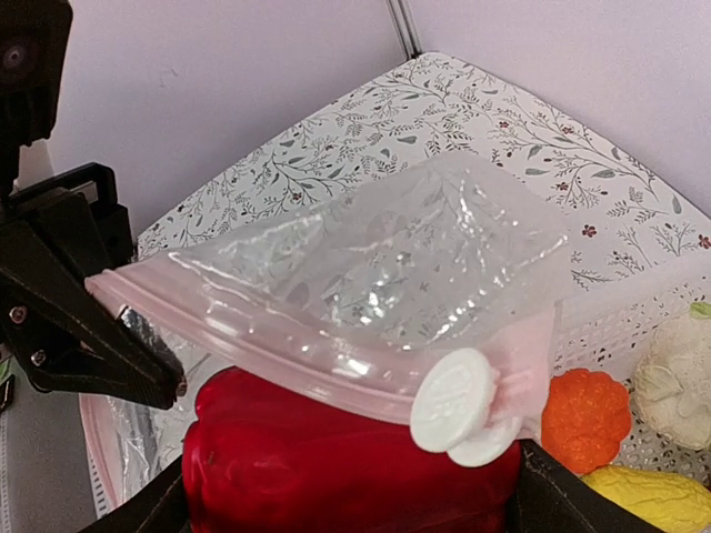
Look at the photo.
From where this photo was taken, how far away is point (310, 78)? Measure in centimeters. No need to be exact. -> 68 cm
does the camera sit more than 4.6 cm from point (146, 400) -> Yes
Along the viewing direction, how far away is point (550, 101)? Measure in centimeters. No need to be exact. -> 48 cm
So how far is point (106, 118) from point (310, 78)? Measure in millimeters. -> 396 mm
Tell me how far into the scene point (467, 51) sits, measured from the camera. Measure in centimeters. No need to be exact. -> 59 cm
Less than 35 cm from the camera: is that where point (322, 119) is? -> No
